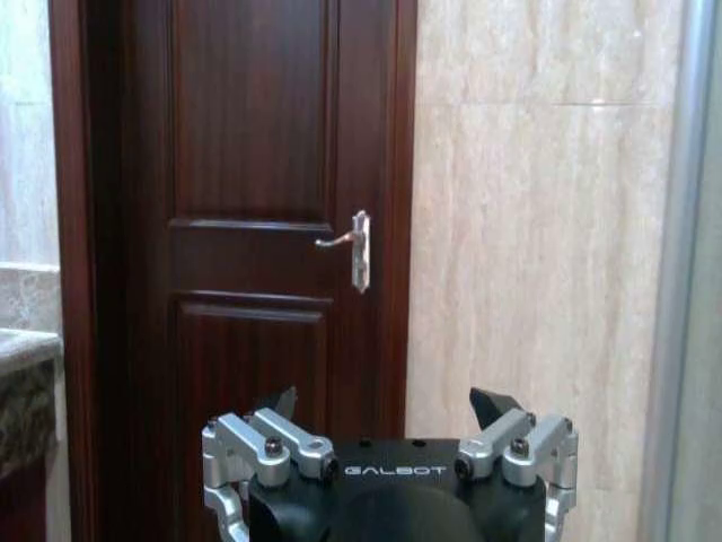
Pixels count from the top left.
Query: the depth at point (700, 330) (centimeters)? Number only.
Result: 65.0
Query: Between point (141, 307) and point (55, 366), how far is it (centimeters)? Number only.
Result: 19.3
Query: Is the distance from the camera to point (614, 344) greater than the distance to point (55, 366)? Answer yes or no.
Result: No
Query: depth from camera for point (512, 92)
[centimeters] Number only.
Result: 71.7
Query: Straight-line distance, point (614, 344) to point (512, 92) (centimeters)? Number only.
Result: 42.1
